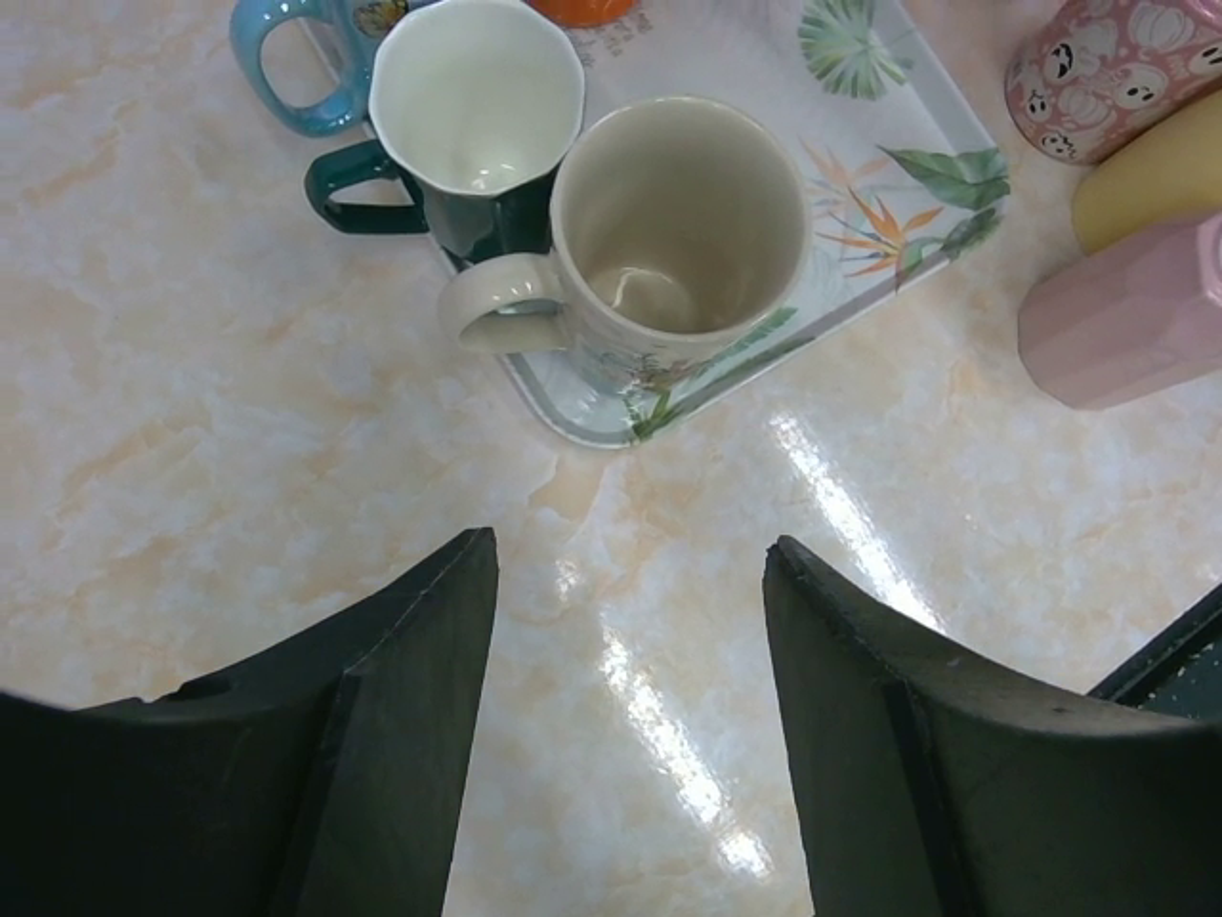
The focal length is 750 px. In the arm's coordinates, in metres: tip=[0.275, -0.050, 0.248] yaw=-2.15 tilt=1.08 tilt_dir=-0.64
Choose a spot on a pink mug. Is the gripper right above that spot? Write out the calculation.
Pink mug: at (1110, 67)
Where the gripper would land: (585, 593)
Offset right in the image ~ 0.270 m
Offset up in the image ~ 0.266 m
Image right, in the arm's axes = (cos(yaw), sin(yaw)) = (cos(-2.15), sin(-2.15)) = (-0.547, -0.837)
Image up, in the arm's axes = (-sin(yaw), cos(yaw)) = (0.837, -0.547)
Move = offset right * image right + offset up * image up = 0.270 * (-0.547, -0.837) + 0.266 * (0.837, -0.547) = (0.075, -0.371) m
Target = tip + move = (0.275, -0.050) + (0.075, -0.371) = (0.350, -0.421) m
Distance to move = sqrt(0.075**2 + (-0.371)**2) = 0.379 m
Lined up (within 0.02 m)? 0.379 >= 0.02, so no
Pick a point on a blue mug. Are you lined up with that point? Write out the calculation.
Blue mug: at (312, 123)
Where the gripper would land: (585, 593)
Offset right in the image ~ -0.135 m
Offset up in the image ~ 0.221 m
Image right, in the arm's axes = (cos(yaw), sin(yaw)) = (cos(-2.15), sin(-2.15)) = (-0.547, -0.837)
Image up, in the arm's axes = (-sin(yaw), cos(yaw)) = (0.837, -0.547)
Move = offset right * image right + offset up * image up = -0.135 * (-0.547, -0.837) + 0.221 * (0.837, -0.547) = (0.259, -0.008) m
Target = tip + move = (0.275, -0.050) + (0.259, -0.008) = (0.534, -0.058) m
Distance to move = sqrt(0.259**2 + (-0.008)**2) = 0.259 m
Lined up (within 0.02 m)? 0.259 >= 0.02, so no
